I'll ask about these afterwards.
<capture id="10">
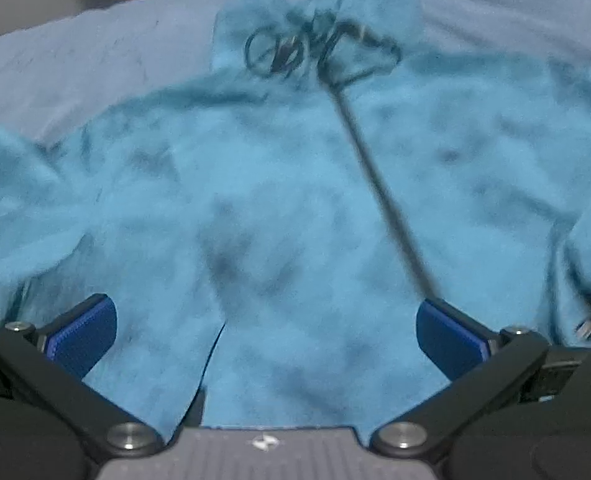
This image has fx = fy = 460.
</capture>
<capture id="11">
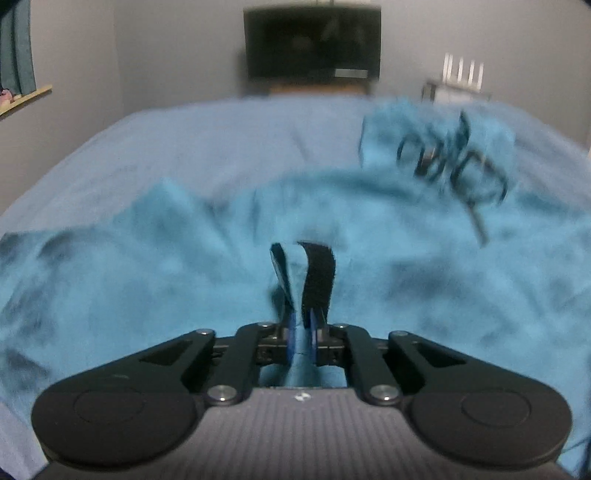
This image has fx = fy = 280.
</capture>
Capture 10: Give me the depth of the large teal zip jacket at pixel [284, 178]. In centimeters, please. 40.8
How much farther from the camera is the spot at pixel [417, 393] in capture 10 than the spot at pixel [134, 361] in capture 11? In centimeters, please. 19.4
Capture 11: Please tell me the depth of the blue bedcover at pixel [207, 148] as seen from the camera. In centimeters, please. 49.4
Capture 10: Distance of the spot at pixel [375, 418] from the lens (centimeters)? 24.9
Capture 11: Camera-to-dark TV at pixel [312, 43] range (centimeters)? 139.6
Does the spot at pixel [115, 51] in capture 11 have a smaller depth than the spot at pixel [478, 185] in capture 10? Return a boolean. False
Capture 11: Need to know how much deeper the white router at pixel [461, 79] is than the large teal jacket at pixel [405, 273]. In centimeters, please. 120.7
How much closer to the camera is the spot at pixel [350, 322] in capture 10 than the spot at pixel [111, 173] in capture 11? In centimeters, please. 14.7
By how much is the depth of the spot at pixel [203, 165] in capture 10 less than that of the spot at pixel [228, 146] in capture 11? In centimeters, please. 7.2
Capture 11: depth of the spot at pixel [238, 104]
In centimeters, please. 74.2
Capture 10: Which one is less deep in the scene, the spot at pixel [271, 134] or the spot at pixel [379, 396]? spot at pixel [379, 396]
